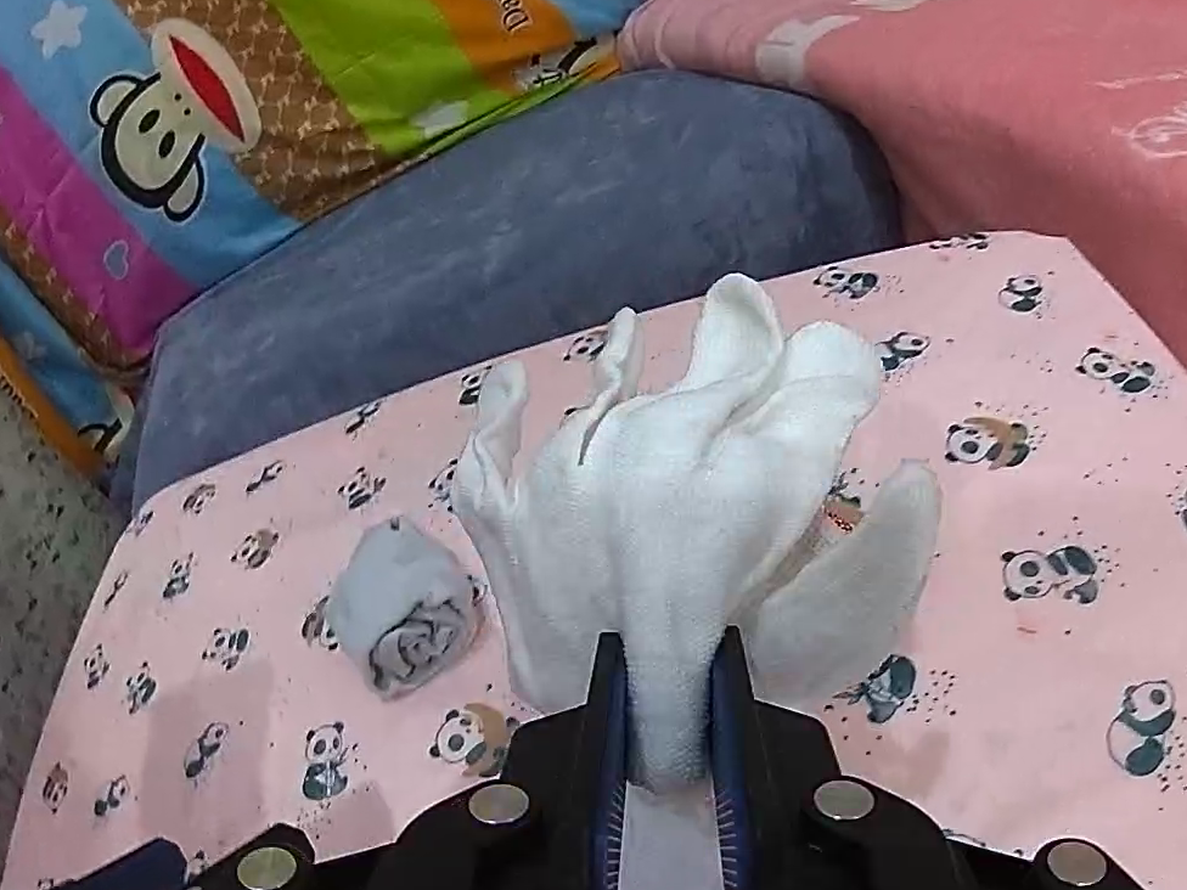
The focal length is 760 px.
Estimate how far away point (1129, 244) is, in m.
0.362
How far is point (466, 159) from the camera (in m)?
0.783
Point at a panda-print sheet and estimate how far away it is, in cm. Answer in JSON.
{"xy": [1154, 671], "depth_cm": 19.9}
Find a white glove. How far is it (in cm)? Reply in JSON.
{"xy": [692, 489], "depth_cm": 12.7}
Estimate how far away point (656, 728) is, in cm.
12.0
